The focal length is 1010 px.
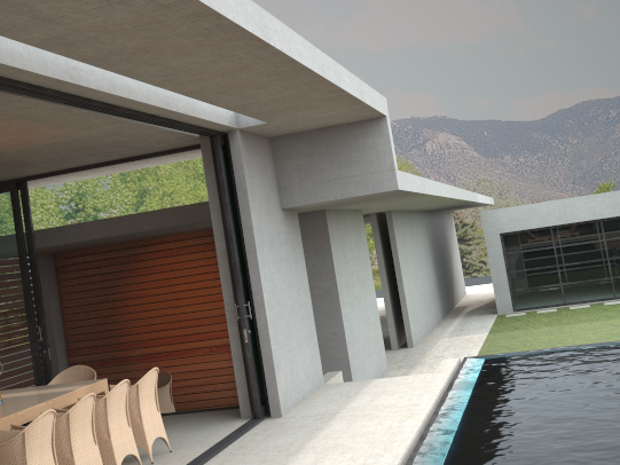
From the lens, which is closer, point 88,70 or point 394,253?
point 88,70

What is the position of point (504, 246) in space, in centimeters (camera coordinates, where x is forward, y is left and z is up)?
(2793, -517, -35)

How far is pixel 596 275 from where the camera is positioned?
90.1 feet

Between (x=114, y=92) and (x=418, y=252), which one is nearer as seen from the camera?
(x=114, y=92)

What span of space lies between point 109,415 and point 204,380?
748 cm

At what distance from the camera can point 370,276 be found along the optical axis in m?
18.5

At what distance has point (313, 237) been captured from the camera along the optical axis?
1559 cm

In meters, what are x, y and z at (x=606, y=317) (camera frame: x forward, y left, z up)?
(23.24, -6.46, -1.84)

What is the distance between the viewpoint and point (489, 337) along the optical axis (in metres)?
22.5

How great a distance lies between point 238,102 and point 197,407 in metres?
8.02

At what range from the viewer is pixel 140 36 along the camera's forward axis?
244 inches

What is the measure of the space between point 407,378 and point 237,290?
295cm

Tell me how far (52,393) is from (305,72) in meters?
4.00

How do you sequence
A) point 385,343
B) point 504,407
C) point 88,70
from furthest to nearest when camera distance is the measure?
1. point 385,343
2. point 504,407
3. point 88,70

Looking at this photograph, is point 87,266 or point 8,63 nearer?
point 8,63

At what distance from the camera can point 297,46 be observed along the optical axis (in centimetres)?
800

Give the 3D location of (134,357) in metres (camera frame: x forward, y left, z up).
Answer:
(16.61, 2.89, -2.06)

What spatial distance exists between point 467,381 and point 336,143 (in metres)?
3.24

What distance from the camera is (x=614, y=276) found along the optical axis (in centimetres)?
2736

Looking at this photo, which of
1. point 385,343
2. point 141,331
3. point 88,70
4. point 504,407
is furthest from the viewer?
point 385,343

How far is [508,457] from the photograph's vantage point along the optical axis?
26.7ft

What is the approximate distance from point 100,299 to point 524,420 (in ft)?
29.7

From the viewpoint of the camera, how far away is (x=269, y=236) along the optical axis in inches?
478
